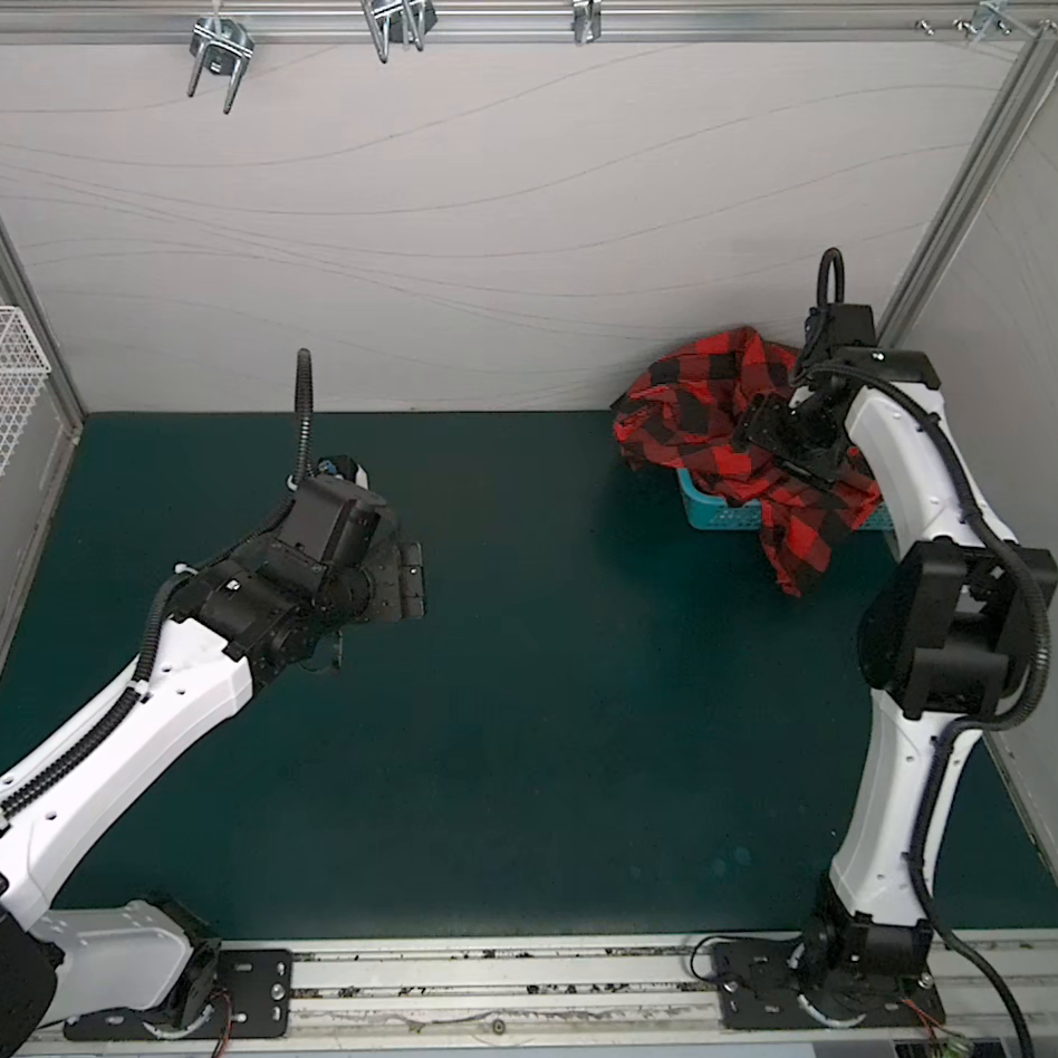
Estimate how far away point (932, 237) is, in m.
1.04
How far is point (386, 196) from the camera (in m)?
0.97
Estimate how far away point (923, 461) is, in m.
0.63
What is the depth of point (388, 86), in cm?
89.5
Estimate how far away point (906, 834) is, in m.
0.63
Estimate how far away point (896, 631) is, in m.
0.59
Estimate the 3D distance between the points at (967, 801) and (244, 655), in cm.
55.1
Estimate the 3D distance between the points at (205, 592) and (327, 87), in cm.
61.7
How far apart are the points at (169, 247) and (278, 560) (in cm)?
64.6
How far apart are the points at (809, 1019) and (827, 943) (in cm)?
12.7
